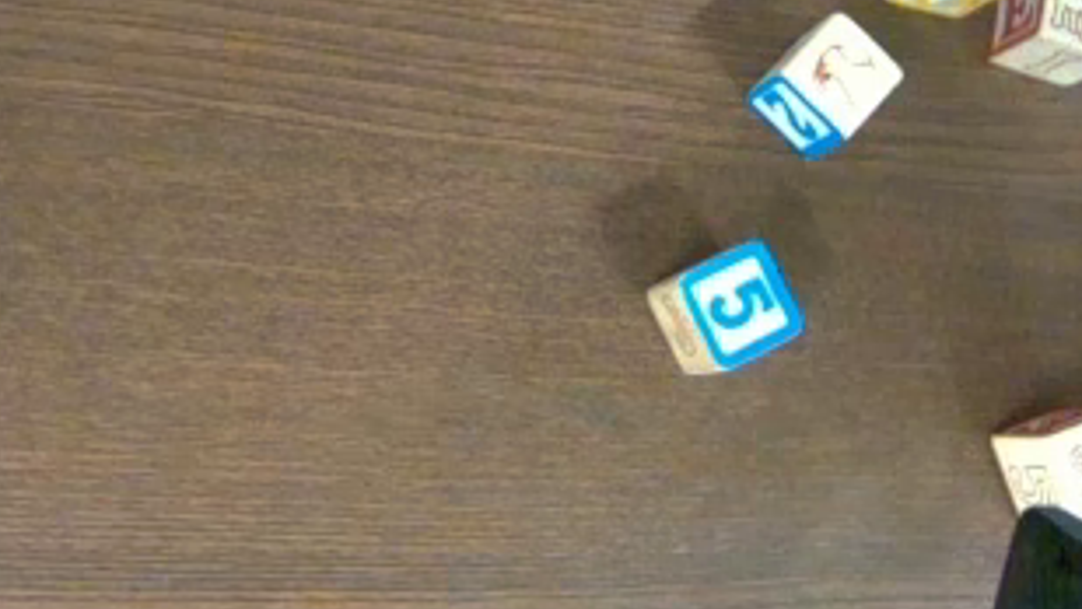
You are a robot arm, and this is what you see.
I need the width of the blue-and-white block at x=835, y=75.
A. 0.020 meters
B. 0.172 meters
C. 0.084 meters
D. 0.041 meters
D. 0.041 meters

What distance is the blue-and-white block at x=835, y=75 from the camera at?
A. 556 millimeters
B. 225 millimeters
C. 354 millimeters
C. 354 millimeters

